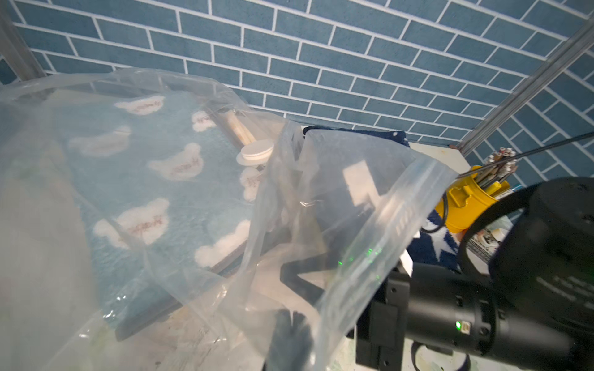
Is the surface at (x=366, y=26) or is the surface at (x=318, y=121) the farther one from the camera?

The surface at (x=318, y=121) lies farther out.

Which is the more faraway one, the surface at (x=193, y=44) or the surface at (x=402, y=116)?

The surface at (x=402, y=116) is more distant.

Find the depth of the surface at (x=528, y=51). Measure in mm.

498 mm or so.

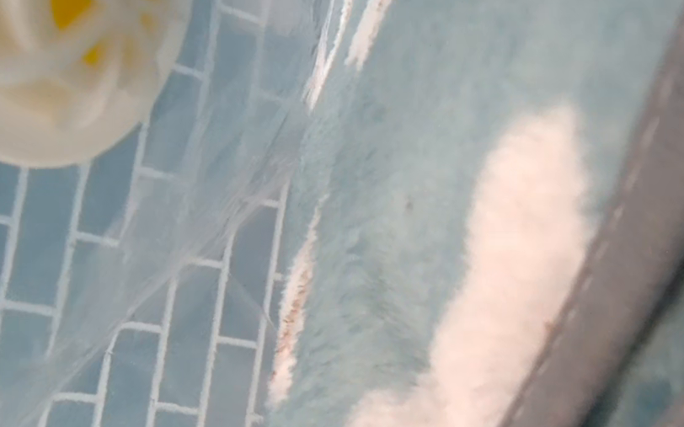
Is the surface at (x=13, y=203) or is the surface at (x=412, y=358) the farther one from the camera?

The surface at (x=13, y=203) lies farther out.

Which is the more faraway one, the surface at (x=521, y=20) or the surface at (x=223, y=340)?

The surface at (x=223, y=340) is more distant.

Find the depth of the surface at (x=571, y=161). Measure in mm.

64 mm or so.

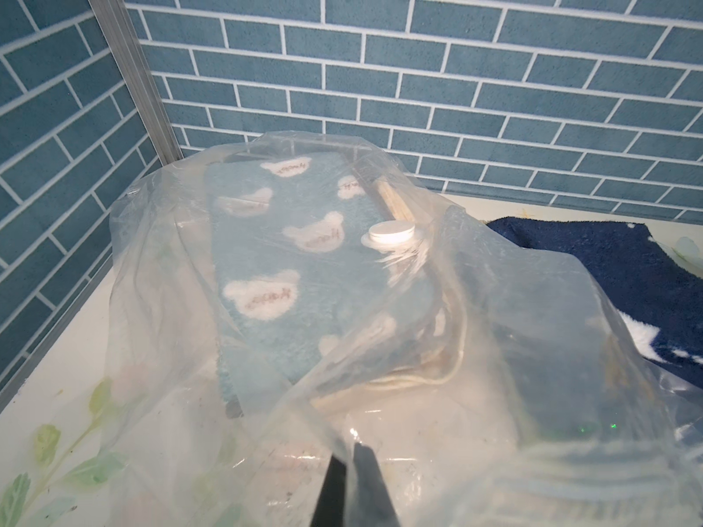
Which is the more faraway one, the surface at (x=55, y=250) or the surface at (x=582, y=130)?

The surface at (x=582, y=130) is more distant.

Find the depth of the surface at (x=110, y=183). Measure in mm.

477 mm or so.

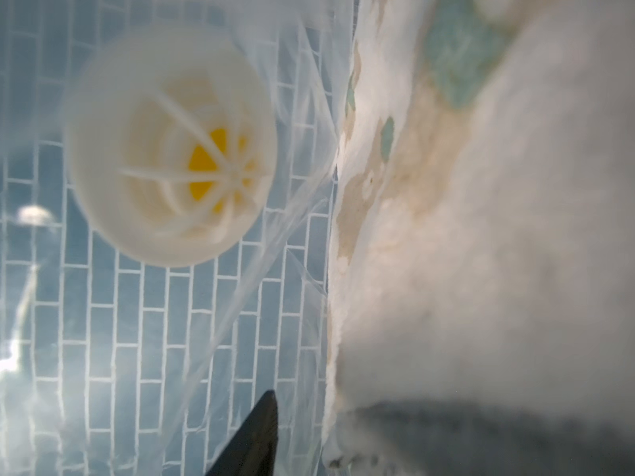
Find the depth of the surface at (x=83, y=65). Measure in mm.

479 mm or so.

